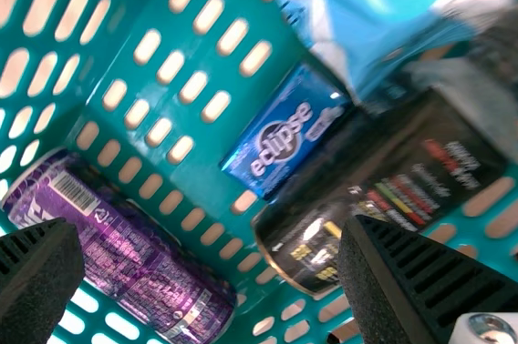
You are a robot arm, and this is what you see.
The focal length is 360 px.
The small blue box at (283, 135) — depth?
Maybe 202mm.
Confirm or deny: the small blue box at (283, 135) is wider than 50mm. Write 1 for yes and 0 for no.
0
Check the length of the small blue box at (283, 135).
Approximately 75mm.
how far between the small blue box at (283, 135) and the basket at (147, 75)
That's roughly 91mm.
